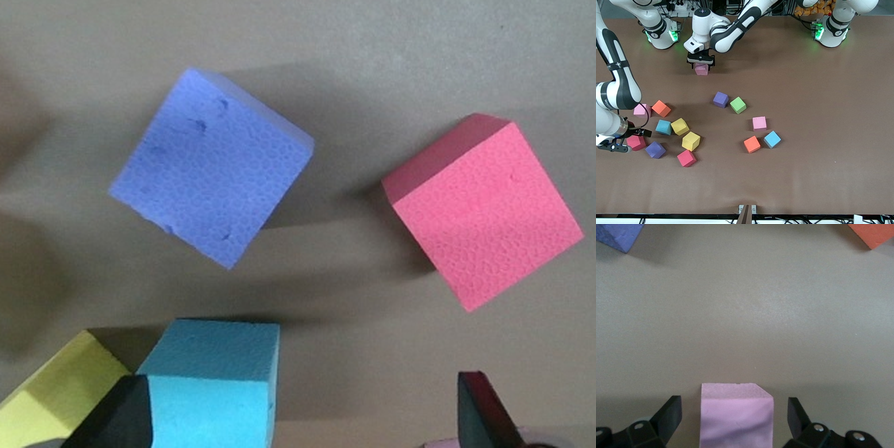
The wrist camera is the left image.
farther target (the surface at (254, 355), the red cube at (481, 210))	surface at (254, 355)
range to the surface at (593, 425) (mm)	297
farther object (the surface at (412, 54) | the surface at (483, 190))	surface at (412, 54)
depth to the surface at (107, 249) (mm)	287
